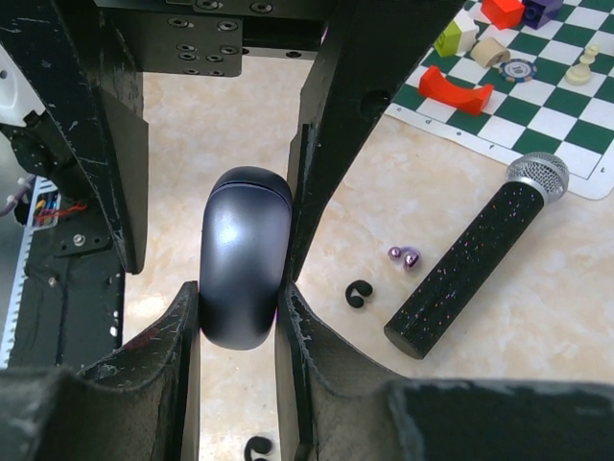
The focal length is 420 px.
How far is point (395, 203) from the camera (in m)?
0.433
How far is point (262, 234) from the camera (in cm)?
11.9
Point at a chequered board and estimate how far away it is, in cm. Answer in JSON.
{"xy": [583, 122], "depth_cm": 43.8}
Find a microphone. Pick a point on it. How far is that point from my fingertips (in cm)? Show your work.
Where the fingertips would meet: at (243, 290), depth ≈ 14.9 cm
Microphone: at (534, 186), depth ≈ 36.7 cm
Forward = object depth - fingertip depth = 36.7 - 14.9 = 21.8 cm
Right of the fingertips ≈ 25.4 cm
Down from the fingertips ≈ -6.2 cm
Total distance = sqrt(forward^2 + right^2 + down^2) = sqrt(21.8^2 + 25.4^2 + (-6.2)^2) = 34.0 cm
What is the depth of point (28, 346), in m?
0.422
